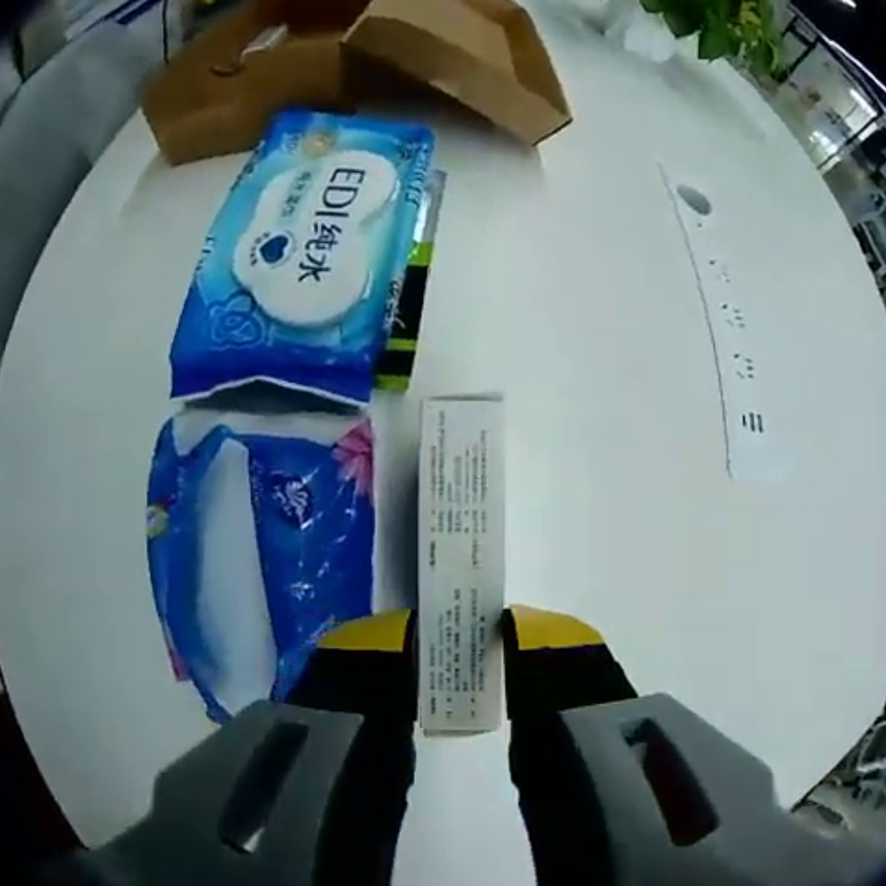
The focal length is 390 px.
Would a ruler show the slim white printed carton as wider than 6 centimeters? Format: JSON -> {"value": false}
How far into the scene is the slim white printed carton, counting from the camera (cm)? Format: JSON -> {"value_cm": 12.7}
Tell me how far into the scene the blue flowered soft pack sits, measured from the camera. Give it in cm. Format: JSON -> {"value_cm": 11.3}
